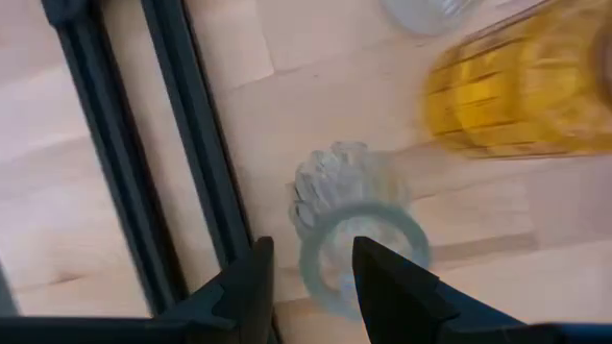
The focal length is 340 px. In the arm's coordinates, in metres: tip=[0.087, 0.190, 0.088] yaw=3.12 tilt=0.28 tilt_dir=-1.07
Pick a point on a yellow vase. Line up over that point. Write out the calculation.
Yellow vase: pixel (518, 100)
Spot straight below the gripper: (321, 204)
Gap right in the image ≈ 0.068 m
Gap up in the image ≈ 0.048 m
Image right, in the arm's axes = (cos(yaw), sin(yaw)) = (cos(3.12), sin(3.12)) = (-1.000, 0.022)
Image up, in the arm's axes = (-sin(yaw), cos(yaw)) = (-0.022, -1.000)
Move = gap right × image right + gap up × image up = 0.068 × (-1.000, 0.022) + 0.048 × (-0.022, -1.000) = (-0.069, -0.047) m
Goal = tip + move = (0.087, 0.190) + (-0.069, -0.047) = (0.018, 0.143) m
Distance to move = √((-0.069)² + (-0.047)²) = 0.083 m
Already lined up (within 0.02 m)? 0.083 ≥ 0.02, so no
